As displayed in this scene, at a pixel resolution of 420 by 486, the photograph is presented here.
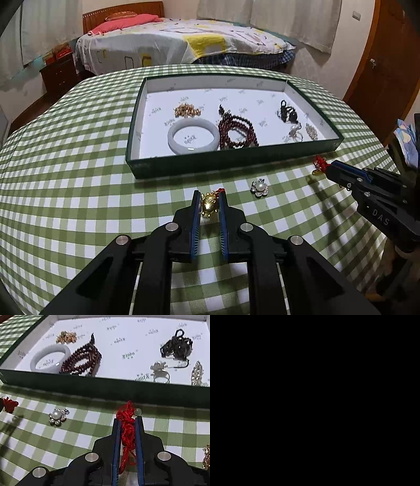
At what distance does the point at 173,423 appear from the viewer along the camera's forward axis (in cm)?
15.9

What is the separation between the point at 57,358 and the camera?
0.26 metres

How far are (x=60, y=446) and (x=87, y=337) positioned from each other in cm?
19.0

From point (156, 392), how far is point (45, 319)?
290mm

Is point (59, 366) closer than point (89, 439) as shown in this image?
No

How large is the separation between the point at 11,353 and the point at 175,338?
266mm

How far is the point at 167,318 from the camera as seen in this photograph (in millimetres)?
281

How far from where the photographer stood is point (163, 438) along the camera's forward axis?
15.2 centimetres

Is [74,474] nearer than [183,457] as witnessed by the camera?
Yes

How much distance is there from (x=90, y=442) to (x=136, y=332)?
0.19 meters

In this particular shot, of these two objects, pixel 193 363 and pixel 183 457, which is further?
pixel 193 363

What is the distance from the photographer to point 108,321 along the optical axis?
305mm

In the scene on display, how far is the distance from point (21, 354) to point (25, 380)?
96mm

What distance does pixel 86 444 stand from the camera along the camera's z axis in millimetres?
164

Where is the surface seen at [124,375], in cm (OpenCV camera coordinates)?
(2.4, -3.0, 20.9)

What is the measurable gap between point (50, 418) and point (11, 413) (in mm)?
52

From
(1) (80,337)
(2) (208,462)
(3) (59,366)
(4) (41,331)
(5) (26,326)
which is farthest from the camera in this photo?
(5) (26,326)

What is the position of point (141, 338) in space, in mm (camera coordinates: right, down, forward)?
(56, -97, 252)

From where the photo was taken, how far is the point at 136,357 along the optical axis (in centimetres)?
22.6

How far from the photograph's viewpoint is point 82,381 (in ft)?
0.58

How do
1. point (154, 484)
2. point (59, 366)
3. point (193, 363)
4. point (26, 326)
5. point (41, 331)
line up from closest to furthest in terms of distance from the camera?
point (154, 484) → point (193, 363) → point (59, 366) → point (41, 331) → point (26, 326)

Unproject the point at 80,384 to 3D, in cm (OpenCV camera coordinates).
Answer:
(-2.7, -1.7, 18.2)

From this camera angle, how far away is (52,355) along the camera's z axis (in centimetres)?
26.7
